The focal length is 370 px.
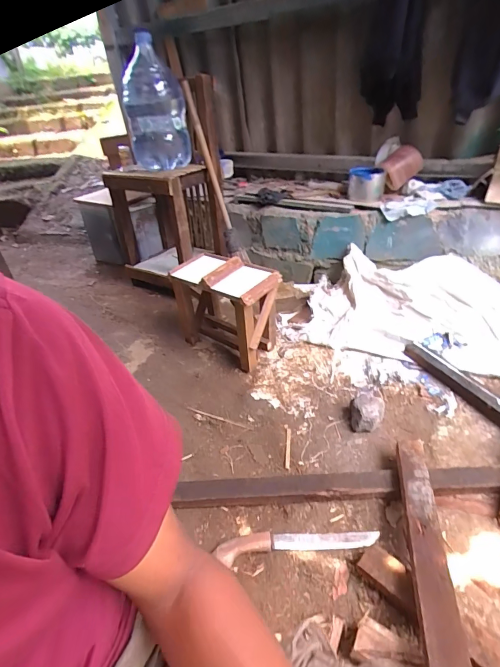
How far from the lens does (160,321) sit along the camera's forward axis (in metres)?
1.710

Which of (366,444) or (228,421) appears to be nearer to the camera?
(366,444)

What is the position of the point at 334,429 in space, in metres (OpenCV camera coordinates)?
(0.241, 0.275, 1.067)

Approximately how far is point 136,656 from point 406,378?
3.504ft

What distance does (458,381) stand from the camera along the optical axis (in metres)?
1.135

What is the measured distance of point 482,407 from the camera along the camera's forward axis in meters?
1.059

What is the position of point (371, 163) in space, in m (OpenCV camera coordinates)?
(0.558, -0.780, 1.710)

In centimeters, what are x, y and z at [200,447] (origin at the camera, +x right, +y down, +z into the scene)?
(-14.4, 33.0, 108.0)

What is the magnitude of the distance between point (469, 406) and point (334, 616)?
68.6cm

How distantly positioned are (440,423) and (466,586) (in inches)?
16.48

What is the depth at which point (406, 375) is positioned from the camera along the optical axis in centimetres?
120.8

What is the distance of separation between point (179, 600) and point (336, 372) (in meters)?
1.029

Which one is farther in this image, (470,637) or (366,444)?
(366,444)

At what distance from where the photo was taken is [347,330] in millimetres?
1358

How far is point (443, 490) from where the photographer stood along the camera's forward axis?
864 mm

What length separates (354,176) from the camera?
60.62 inches

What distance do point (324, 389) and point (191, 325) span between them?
2.018 feet

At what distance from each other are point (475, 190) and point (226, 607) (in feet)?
5.434

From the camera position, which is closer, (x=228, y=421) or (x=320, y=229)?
(x=228, y=421)

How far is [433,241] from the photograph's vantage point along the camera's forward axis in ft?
4.942

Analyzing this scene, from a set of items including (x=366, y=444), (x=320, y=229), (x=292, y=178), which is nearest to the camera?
(x=366, y=444)

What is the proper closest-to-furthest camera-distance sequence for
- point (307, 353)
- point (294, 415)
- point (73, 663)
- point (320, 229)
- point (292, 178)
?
point (73, 663), point (294, 415), point (307, 353), point (320, 229), point (292, 178)

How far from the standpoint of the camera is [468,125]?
153.6 cm
